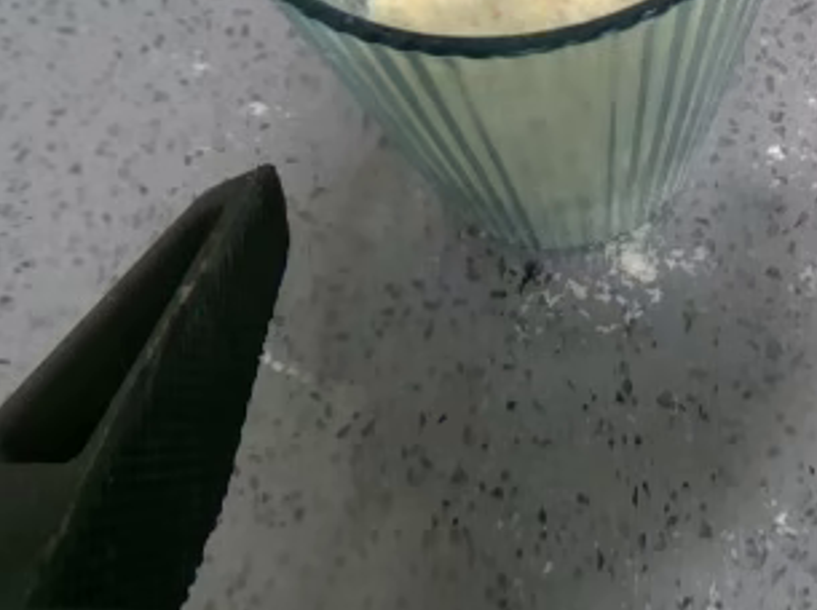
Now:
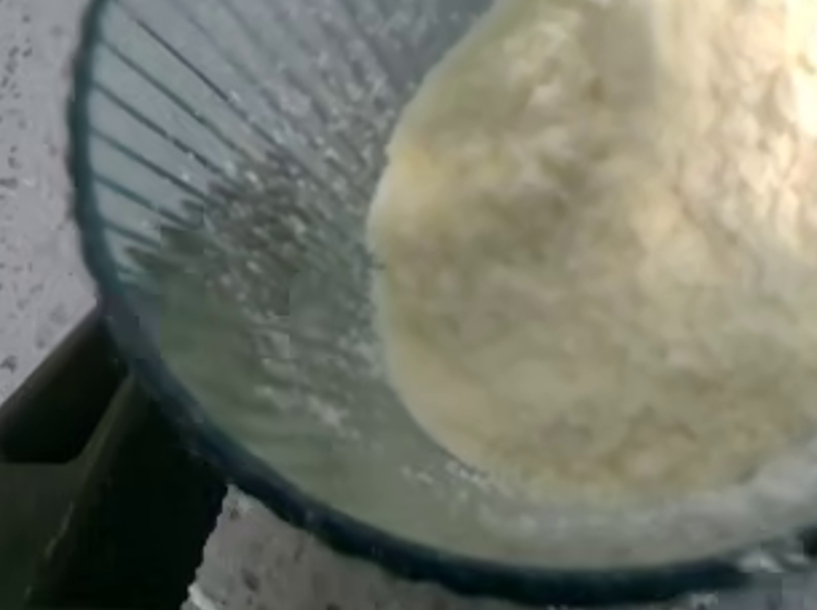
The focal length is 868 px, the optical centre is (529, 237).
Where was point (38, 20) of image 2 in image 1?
out of view
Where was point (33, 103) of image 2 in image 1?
out of view
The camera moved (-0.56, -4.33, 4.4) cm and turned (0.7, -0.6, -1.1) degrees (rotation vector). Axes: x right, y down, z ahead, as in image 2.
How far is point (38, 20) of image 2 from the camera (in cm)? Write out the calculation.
Match in image 1: out of view, so can't triangulate
Depth by eye ~ 20.8 cm
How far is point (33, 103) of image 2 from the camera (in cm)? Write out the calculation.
Match in image 1: out of view, so can't triangulate
Depth by eye ~ 20.1 cm
